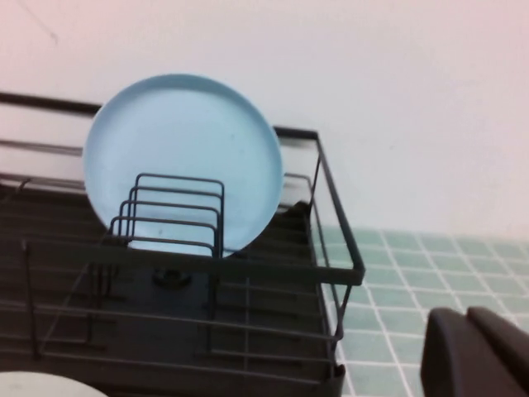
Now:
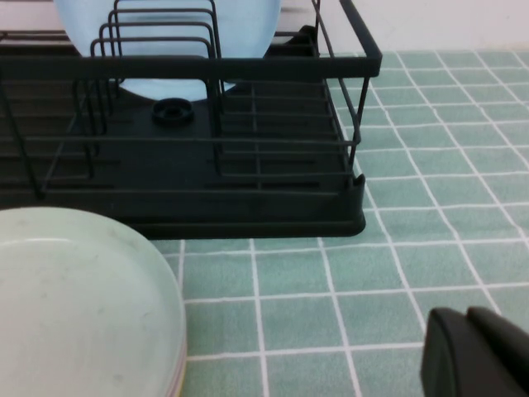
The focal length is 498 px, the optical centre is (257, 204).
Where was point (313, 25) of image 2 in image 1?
[307, 202]
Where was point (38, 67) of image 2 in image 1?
[63, 252]
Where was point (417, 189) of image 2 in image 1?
[394, 378]
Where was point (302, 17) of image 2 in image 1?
[298, 193]
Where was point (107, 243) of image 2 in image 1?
out of view
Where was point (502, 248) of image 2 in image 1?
out of view
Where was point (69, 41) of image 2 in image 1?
[86, 192]
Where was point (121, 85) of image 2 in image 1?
[129, 244]
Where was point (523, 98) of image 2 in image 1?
[495, 289]
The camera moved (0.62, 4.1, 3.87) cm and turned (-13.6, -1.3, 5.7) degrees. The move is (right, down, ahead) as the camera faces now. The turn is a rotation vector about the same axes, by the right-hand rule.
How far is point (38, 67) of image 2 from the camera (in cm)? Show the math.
Same point in image 1: (63, 252)
Lens distortion: small
Corrected for the turn = (63, 252) rotated by (13.6, 1.3, -5.7) degrees = (76, 152)
Parallax in y = 152 - 67 = 85 px
Pixels from centre = 152 - 204 = -52 px
Depth = (focal length * move down - pixels from centre * move ahead) / parallax = (498 * 4.1 - (-52) * 3.87) / 85 = (2041.8 - (-201.24)) / 85 = 2243.04 / 85 = 26.4 cm
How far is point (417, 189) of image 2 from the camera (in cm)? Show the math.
Same point in image 1: (394, 378)
Lens distortion: small
Corrected for the turn = (394, 378) rotated by (13.6, 1.3, -5.7) degrees = (409, 240)
Parallax in y = 240 - 189 = 51 px
Pixels from centre = 240 - 204 = 36 px
Depth = (focal length * move down - pixels from centre * move ahead) / parallax = (498 * 4.1 - 36 * 3.87) / 51 = (2041.8 - 139.32) / 51 = 1902.48 / 51 = 37.3 cm
